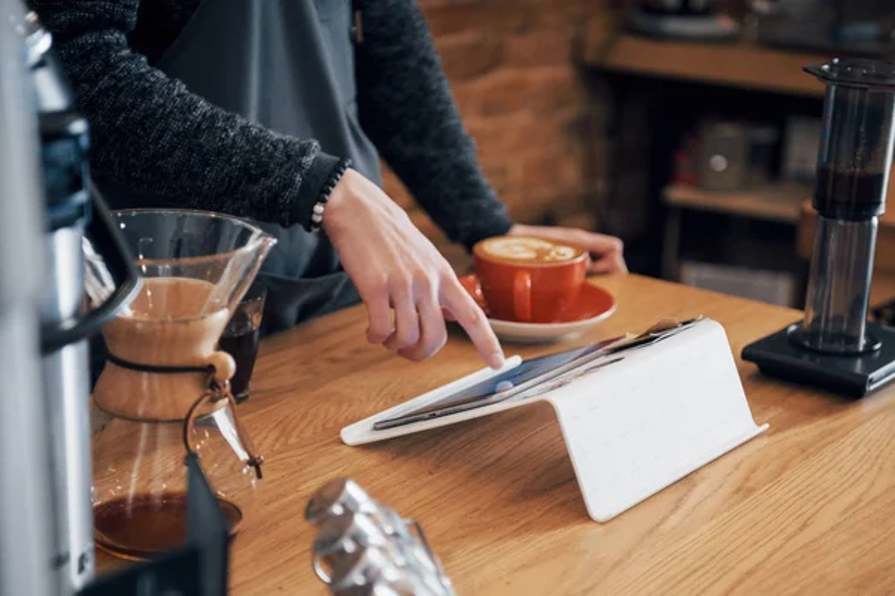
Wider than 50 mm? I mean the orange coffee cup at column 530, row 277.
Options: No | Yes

Yes

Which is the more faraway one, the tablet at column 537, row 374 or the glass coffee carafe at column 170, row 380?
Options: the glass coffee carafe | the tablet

the tablet

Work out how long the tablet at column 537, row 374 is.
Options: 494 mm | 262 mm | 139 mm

262 mm

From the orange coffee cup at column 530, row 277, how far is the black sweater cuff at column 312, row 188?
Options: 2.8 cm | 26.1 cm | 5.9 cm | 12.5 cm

26.1 cm

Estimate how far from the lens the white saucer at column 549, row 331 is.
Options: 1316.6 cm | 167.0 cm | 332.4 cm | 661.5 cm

167.0 cm

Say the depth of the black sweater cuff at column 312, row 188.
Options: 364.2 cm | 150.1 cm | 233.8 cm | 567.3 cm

150.1 cm

